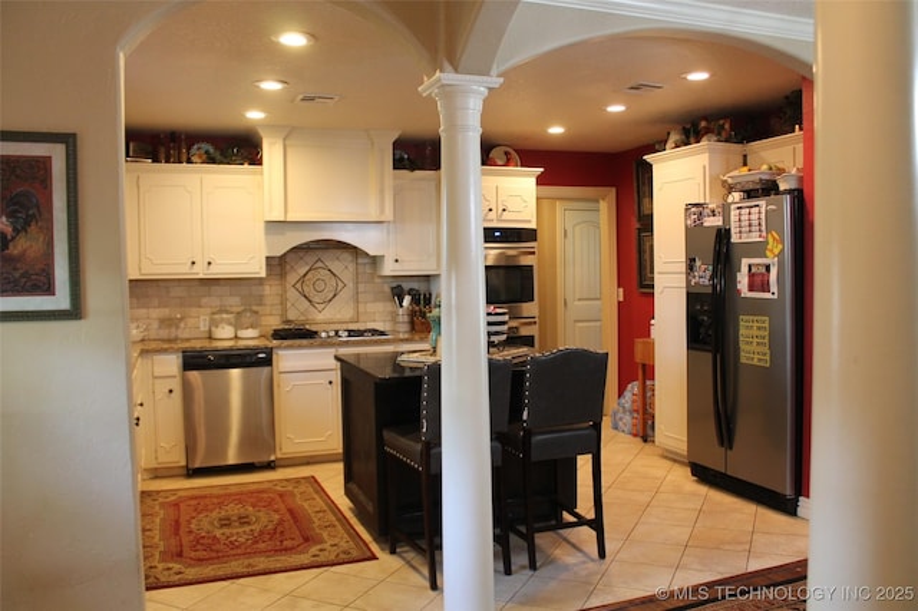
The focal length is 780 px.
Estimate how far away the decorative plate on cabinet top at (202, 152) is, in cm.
566.4
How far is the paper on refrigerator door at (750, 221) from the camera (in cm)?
442.2
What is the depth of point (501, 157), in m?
6.398
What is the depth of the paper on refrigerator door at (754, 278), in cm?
436.7
